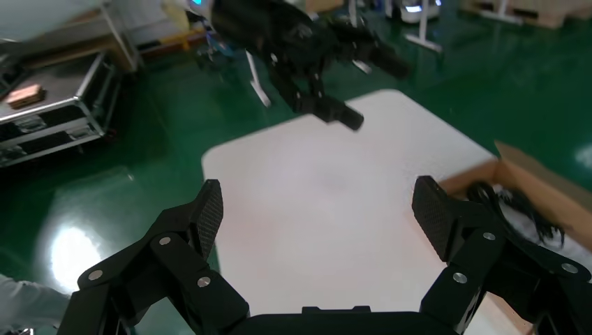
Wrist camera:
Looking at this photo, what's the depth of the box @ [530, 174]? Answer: 1.7 feet
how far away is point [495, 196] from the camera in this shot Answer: 1.8 feet
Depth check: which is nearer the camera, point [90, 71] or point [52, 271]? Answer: point [52, 271]
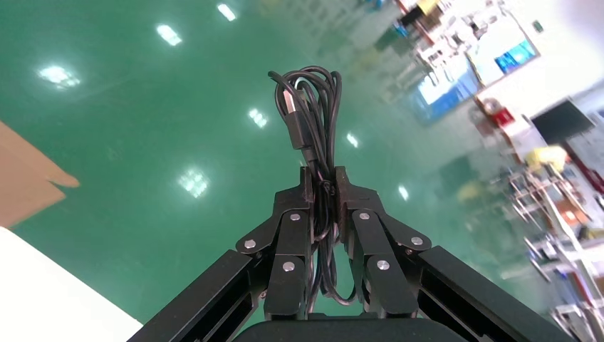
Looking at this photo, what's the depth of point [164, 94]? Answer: 2.3 feet
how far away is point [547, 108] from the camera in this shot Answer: 12.1 feet
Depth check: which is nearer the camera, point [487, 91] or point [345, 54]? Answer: point [345, 54]
